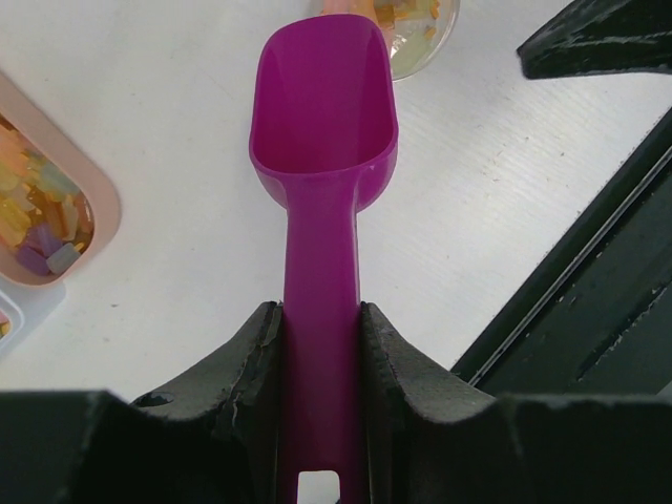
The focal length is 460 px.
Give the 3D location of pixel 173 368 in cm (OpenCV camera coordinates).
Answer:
(-14.4, 10.3, 40.1)

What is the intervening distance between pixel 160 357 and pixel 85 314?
0.240 feet

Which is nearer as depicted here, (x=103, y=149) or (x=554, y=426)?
(x=554, y=426)

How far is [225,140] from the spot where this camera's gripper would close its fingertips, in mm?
230

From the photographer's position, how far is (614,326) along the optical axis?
0.376 m

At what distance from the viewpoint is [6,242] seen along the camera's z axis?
1.132 feet

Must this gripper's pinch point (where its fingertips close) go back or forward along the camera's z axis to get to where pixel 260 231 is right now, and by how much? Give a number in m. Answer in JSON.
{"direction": "forward", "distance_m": 0.210}

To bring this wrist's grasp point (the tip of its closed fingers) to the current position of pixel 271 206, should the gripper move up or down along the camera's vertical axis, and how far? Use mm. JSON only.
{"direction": "up", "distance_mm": 56}

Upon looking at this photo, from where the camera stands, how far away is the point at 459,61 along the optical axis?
31.7cm

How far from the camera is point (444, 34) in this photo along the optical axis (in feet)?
1.014

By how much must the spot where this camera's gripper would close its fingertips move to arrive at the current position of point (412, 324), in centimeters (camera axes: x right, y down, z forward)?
(6.7, 4.0, 23.1)

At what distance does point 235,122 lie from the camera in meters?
0.334

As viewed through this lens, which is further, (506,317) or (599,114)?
(506,317)

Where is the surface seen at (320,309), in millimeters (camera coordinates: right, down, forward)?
(-4, 16, 128)

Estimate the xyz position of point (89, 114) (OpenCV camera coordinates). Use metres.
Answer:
(-0.183, -0.102, 0.336)

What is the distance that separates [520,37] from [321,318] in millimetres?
279

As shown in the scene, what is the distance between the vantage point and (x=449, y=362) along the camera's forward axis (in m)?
0.390

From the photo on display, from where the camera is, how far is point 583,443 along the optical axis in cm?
3.1

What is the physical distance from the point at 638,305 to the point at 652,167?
111mm

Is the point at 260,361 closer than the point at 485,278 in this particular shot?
Yes

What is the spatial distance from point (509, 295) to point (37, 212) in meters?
0.373

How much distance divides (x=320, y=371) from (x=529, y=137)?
11.02 inches

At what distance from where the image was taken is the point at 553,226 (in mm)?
350

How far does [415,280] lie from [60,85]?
1.002 feet

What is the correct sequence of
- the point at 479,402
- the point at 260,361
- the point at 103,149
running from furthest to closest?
1. the point at 103,149
2. the point at 260,361
3. the point at 479,402

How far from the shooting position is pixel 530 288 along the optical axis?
370 millimetres

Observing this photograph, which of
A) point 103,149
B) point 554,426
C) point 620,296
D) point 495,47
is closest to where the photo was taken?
point 554,426
